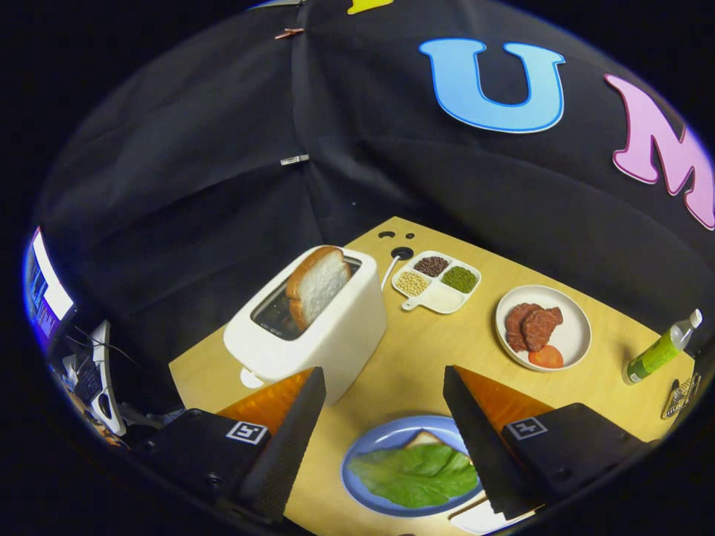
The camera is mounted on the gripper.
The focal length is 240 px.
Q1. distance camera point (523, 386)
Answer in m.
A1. Point (523, 386) appears at a camera distance of 0.270m.

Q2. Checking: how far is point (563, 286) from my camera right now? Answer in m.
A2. In camera coordinates, point (563, 286) has a depth of 0.414m.

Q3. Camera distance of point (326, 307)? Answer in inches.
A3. Looking through the camera, point (326, 307) is about 10.5in away.

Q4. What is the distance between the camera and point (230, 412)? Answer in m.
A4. The camera is separated from point (230, 412) by 0.080m.

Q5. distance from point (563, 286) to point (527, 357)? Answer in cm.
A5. Measured in 3D, the distance from point (563, 286) to point (527, 357) is 25.8cm.

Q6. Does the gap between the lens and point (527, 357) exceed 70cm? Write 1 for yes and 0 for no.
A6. 0

